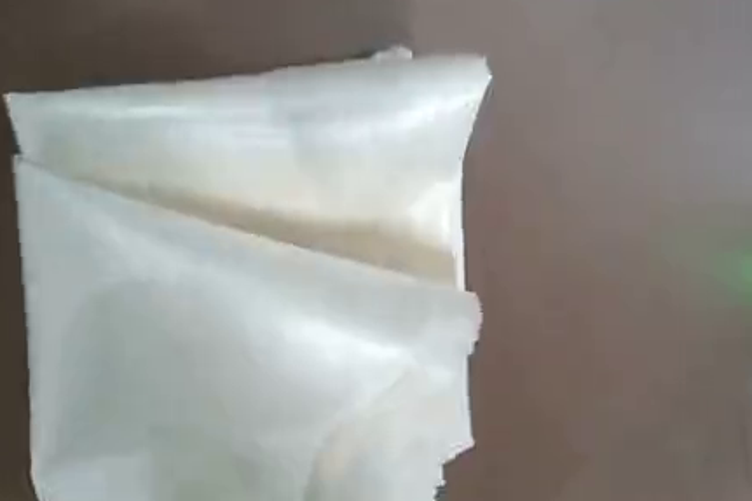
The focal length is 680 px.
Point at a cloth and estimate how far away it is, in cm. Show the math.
Pixel: (246, 419)
Opposite edges: (30, 410), (467, 380)
Size in the image = √((467 − 30)² + (410 − 380)²) = 438 px
Real size ≈ 16.2 cm
Depth = focal length × real size / size in the image = 680 × 16.2 / 438 = 25.2 cm
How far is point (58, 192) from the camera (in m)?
0.21
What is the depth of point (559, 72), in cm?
35.6
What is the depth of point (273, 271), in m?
0.23
